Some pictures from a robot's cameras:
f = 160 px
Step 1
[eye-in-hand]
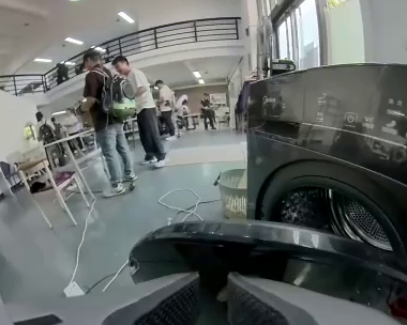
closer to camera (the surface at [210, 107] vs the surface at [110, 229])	surface at [110, 229]
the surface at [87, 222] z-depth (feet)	4
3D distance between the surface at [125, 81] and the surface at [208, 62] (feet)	16
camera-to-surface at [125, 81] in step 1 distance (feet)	5
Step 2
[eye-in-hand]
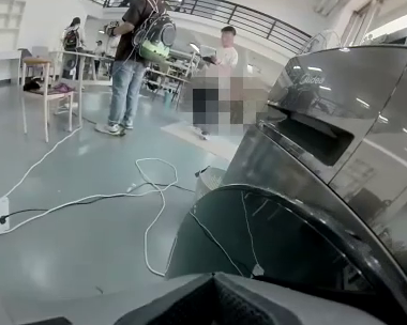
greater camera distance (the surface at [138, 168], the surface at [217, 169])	surface at [138, 168]
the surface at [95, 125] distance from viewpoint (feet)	6
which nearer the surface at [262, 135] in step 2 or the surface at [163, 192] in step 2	surface at [262, 135] in step 2
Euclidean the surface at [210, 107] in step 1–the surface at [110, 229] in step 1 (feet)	18
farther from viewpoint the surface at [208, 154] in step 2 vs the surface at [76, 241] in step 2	surface at [208, 154] in step 2
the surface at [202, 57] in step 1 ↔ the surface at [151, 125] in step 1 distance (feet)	13
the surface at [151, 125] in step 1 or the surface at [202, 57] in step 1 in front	surface at [151, 125] in step 1
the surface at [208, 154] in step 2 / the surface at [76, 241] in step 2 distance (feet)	6
